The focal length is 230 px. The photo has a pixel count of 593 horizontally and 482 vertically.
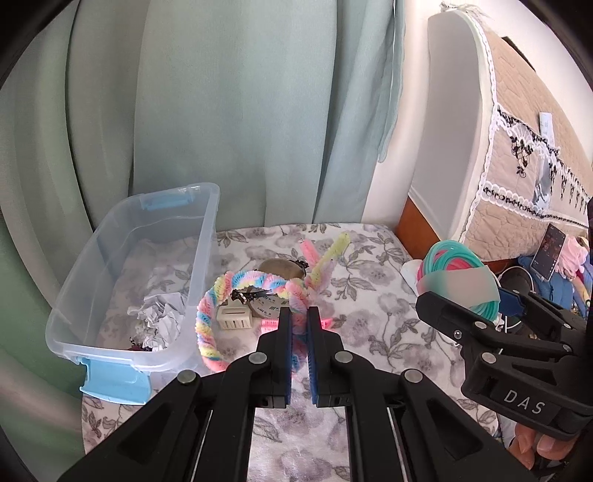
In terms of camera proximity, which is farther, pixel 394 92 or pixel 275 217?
pixel 275 217

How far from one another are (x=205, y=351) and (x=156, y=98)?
0.34 metres

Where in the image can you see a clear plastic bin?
(208,237)

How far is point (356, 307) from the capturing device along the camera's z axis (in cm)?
36.9

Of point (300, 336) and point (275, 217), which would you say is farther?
point (275, 217)

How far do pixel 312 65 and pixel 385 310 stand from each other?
409 mm

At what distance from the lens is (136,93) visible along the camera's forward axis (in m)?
0.20

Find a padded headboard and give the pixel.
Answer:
(526, 167)

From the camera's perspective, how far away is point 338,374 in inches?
2.98

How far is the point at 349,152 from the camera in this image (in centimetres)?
38.3

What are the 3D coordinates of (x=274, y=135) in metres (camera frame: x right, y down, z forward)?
(-0.033, -0.186, 0.328)

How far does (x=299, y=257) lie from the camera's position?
45.3 centimetres

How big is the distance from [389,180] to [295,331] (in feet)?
1.52

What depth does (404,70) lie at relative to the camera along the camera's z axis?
295mm

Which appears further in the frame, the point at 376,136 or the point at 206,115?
the point at 376,136

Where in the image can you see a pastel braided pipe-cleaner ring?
(211, 323)

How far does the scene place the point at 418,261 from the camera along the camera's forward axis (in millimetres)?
415

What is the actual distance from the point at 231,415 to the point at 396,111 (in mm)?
404

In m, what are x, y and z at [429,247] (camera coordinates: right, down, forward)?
(0.268, -0.011, 0.404)

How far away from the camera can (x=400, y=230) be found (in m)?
0.50

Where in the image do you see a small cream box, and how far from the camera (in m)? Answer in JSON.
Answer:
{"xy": [235, 318], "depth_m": 0.316}
